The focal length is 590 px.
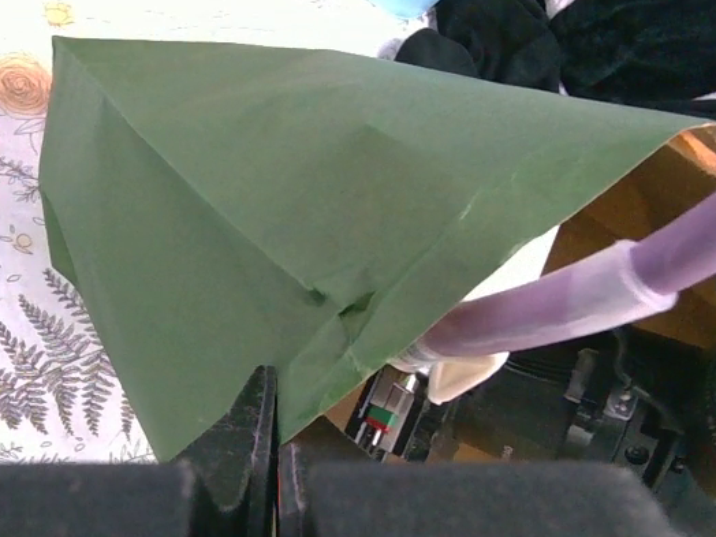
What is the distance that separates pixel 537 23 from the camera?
54.3cm

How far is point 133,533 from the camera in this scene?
0.097ft

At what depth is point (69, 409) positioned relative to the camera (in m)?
0.289

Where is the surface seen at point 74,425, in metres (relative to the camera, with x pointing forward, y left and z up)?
(0.288, 0.149, -0.082)

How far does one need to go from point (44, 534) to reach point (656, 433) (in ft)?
0.561

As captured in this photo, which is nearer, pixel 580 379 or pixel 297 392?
pixel 297 392

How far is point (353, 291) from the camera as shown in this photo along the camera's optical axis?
0.384 feet

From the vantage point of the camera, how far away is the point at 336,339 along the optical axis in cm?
11.4

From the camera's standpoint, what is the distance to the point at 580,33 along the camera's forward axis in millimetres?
573

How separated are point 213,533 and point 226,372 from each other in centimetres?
9.8

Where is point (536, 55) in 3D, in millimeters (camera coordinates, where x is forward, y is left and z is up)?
(532, -150, 182)

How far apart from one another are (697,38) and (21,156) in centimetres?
52.8

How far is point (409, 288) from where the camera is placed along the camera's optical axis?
115 millimetres

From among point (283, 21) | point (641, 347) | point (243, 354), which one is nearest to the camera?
point (243, 354)

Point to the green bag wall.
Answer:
(253, 183)

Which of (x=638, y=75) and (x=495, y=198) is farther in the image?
(x=638, y=75)

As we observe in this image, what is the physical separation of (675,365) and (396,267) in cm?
9.4

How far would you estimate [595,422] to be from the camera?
170 millimetres
